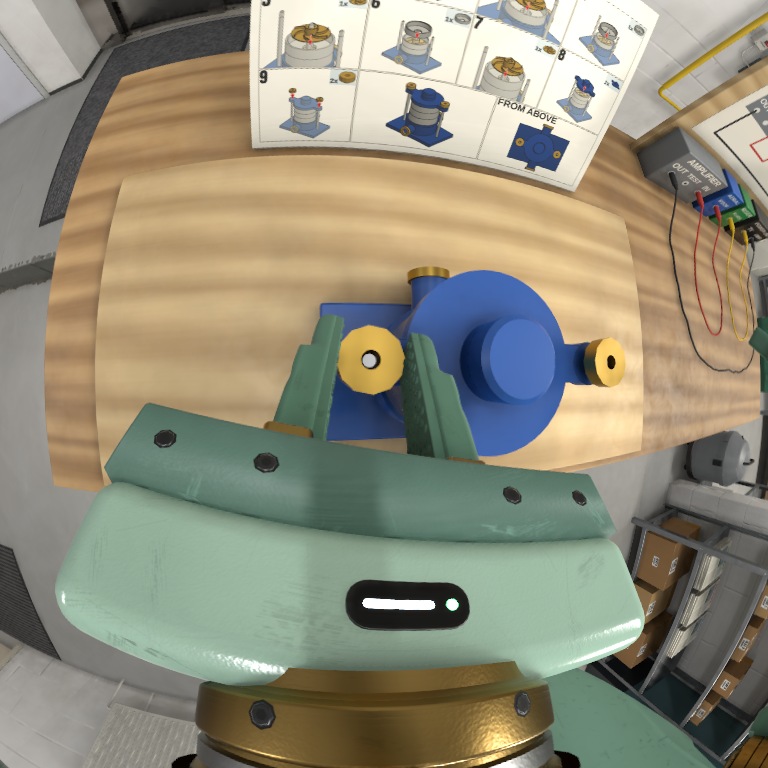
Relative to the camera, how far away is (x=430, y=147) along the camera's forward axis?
320 millimetres

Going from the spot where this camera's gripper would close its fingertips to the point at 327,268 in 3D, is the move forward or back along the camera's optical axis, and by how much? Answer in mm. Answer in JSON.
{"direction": "forward", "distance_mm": 153}

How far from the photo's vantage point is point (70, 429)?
0.861 ft

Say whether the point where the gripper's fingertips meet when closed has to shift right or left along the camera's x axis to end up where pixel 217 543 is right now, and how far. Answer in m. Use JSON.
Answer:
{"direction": "left", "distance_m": 0.019}

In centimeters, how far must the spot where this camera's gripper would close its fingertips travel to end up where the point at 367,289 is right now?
17.5

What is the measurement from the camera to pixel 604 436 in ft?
1.206

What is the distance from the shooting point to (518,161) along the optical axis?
0.335m

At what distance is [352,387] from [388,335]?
27 millimetres

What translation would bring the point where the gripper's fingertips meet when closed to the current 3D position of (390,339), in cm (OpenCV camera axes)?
(0.8, -0.1, -0.5)

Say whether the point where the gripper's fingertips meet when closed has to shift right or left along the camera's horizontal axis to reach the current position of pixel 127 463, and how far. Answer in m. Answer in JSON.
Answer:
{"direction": "left", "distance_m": 0.041}

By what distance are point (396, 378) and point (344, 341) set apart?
0.028 m

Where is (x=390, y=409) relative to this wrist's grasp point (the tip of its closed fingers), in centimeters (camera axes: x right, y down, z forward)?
(1.0, 3.8, 10.8)

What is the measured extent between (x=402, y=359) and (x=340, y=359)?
0.027 meters

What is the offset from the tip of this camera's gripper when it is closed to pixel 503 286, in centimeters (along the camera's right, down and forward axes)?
(7.3, -3.7, 2.7)

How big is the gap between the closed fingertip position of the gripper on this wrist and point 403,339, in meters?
0.023

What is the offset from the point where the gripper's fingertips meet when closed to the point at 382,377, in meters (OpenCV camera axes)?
(0.005, 0.015, -0.005)

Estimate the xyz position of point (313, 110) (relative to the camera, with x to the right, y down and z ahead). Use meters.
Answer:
(-0.073, -0.285, 0.267)

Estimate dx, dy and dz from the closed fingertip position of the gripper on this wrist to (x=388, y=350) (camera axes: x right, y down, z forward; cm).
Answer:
(0.7, 0.4, -0.5)

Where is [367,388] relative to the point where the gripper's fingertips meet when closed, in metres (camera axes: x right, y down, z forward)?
(-0.002, 0.020, -0.007)

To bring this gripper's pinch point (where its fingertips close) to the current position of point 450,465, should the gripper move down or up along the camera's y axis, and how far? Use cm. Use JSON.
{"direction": "down", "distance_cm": 3.6}
